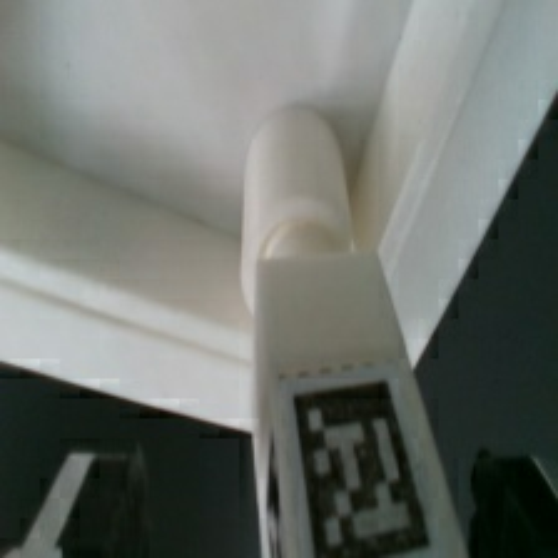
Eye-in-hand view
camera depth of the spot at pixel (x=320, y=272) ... 8.8 cm
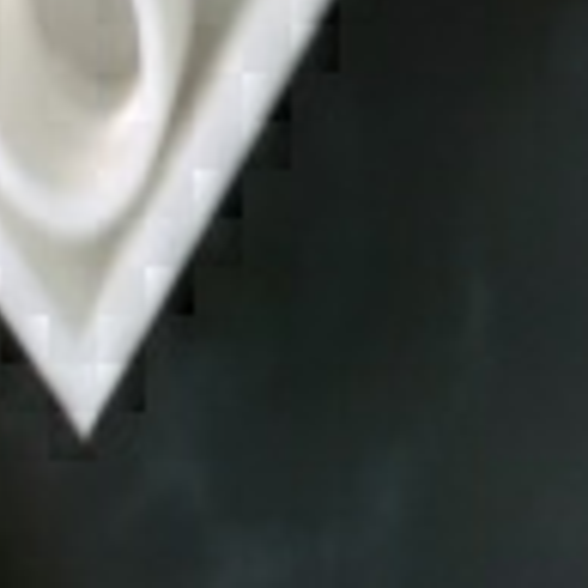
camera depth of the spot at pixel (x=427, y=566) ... 18.7 cm
